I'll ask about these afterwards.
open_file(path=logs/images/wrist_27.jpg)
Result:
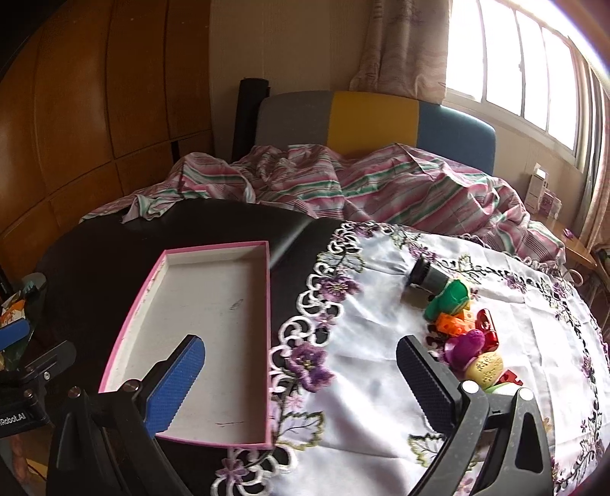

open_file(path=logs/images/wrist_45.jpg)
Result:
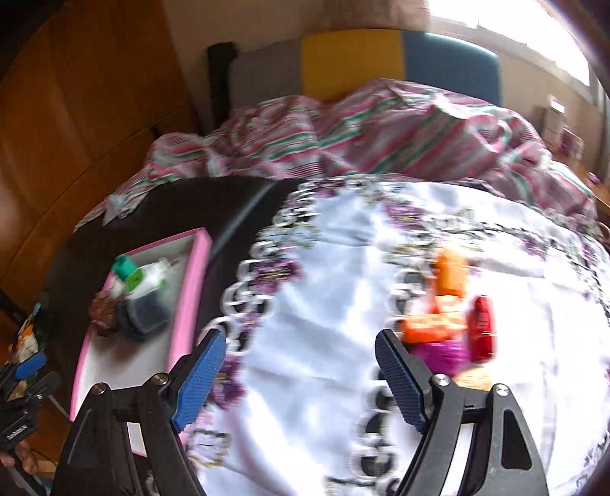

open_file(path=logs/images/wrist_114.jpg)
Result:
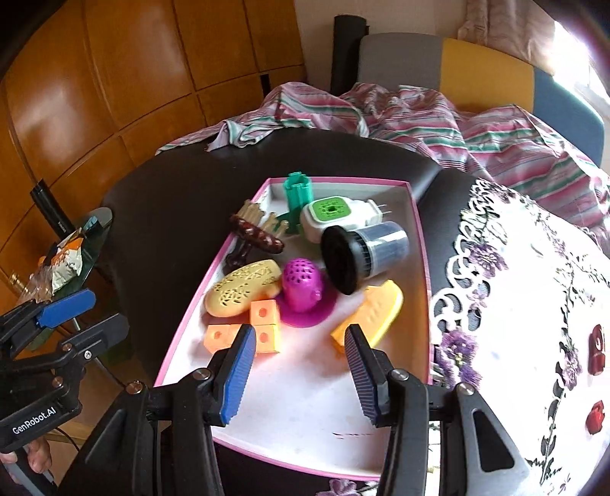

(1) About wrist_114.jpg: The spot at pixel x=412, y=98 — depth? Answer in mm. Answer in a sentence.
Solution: Along the camera's viewing axis, the spot at pixel x=412, y=98 is 560 mm out.
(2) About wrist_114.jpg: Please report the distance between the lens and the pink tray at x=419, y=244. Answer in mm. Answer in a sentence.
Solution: The pink tray at x=419, y=244 lies at roughly 194 mm from the camera.
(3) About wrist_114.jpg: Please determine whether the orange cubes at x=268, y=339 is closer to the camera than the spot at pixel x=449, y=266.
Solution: yes
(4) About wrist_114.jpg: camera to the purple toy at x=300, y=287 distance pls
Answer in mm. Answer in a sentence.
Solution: From where the picture was taken, the purple toy at x=300, y=287 is about 175 mm away.
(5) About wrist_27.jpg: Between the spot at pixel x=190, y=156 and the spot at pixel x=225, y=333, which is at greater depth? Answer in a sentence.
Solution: Of the spot at pixel x=190, y=156 and the spot at pixel x=225, y=333, the one farther from the camera is the spot at pixel x=190, y=156.
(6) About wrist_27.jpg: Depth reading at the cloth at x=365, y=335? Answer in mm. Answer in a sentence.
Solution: The camera is separated from the cloth at x=365, y=335 by 270 mm.
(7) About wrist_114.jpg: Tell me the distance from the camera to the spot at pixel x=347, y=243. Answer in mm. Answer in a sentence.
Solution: From the lens, the spot at pixel x=347, y=243 is about 172 mm away.
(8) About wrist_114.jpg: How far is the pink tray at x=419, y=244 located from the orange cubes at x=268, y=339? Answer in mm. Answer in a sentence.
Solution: As the crow flies, the pink tray at x=419, y=244 to the orange cubes at x=268, y=339 is 155 mm.
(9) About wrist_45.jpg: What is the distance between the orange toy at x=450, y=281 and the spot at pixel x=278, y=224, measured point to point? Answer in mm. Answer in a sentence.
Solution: The straight-line distance between the orange toy at x=450, y=281 and the spot at pixel x=278, y=224 is 240 mm.
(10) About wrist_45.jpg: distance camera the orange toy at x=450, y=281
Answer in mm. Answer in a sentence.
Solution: The depth at the orange toy at x=450, y=281 is 212 mm.
